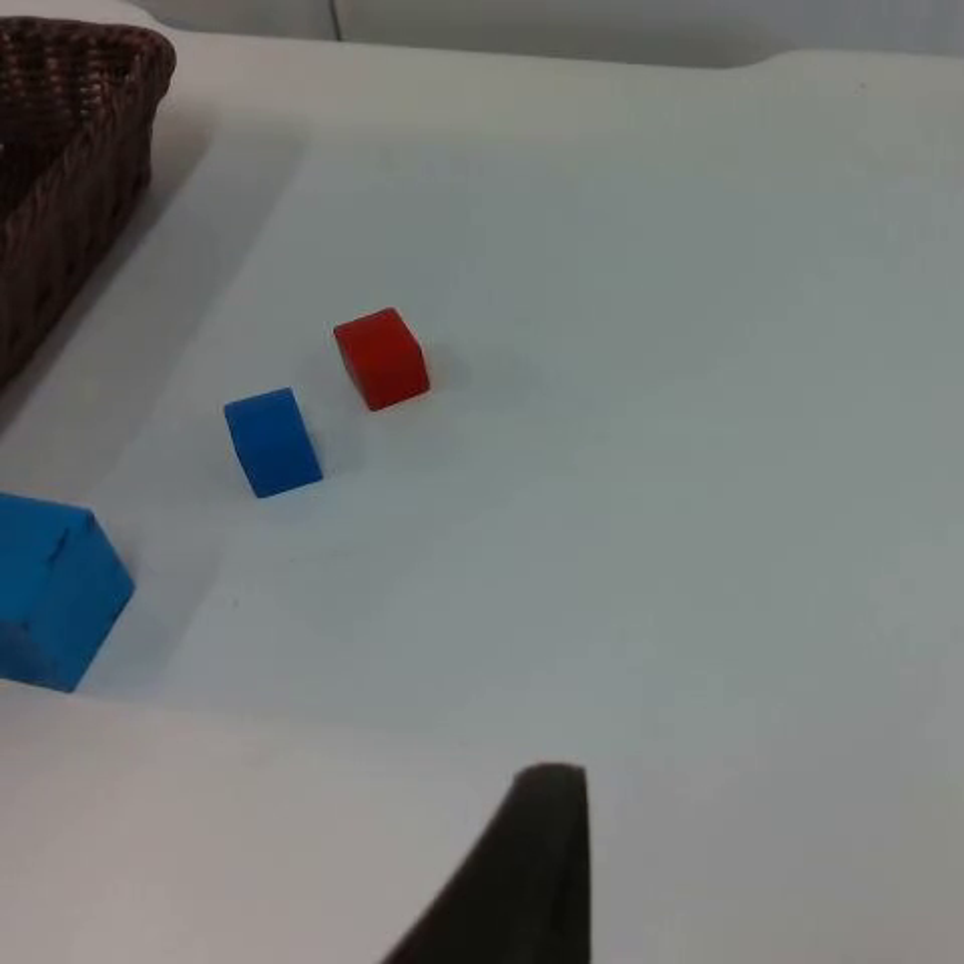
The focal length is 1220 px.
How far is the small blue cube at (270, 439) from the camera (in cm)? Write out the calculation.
Actual span ≈ 4.0 cm
Opposite edges: (256, 396), (288, 489)
Span in pixels = √((288 − 256)² + (489 − 396)²) = 98 px
Depth = focal length × actual span / span in pixels = 1220 × 4.0 / 98 = 49.8 cm
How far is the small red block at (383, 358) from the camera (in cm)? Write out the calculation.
Actual span ≈ 3.9 cm
Opposite edges: (368, 316), (400, 401)
Span in pixels = √((400 − 368)² + (401 − 316)²) = 91 px
Depth = focal length × actual span / span in pixels = 1220 × 3.9 / 91 = 52.3 cm
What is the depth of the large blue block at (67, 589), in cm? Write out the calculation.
Actual span ≈ 6.7 cm
Opposite edges: (67, 507), (67, 689)
Span in pixels = 689 − 507 = 182 px
Depth = focal length × actual span / span in pixels = 1220 × 6.7 / 182 = 44.9 cm
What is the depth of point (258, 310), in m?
0.587
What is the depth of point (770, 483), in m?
0.511
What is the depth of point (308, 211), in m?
0.636
